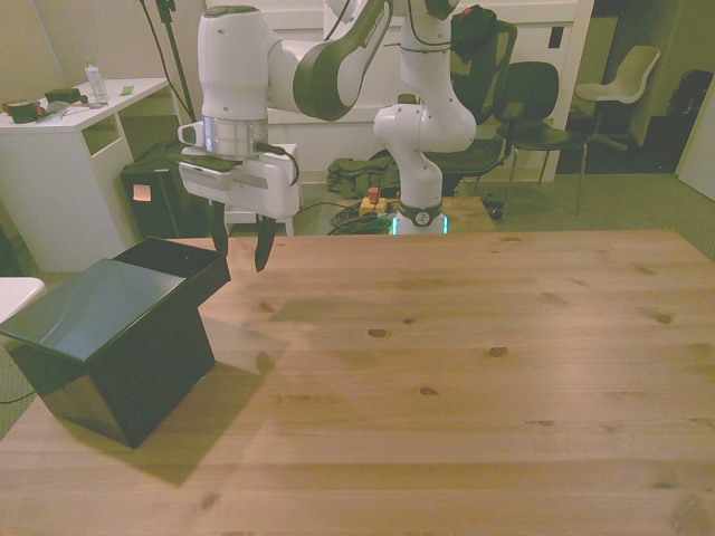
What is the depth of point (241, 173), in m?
0.601
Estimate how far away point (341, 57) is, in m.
0.554
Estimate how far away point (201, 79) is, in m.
0.548
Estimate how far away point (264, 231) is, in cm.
62.4
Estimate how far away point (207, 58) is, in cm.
52.8
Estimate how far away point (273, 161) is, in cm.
57.0
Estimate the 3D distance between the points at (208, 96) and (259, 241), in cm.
20.3
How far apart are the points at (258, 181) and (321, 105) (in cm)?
13.1
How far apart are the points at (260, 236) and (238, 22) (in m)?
0.270
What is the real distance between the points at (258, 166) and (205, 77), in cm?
12.3
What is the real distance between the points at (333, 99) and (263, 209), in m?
0.173
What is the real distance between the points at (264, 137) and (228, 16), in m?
0.146
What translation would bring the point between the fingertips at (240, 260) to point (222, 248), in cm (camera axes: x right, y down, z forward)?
-3.3, -2.0, 1.5
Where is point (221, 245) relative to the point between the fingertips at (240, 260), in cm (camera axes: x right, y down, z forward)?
-3.3, -2.5, 1.0
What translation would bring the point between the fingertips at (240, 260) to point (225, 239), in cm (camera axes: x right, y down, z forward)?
-2.9, -3.4, 1.3
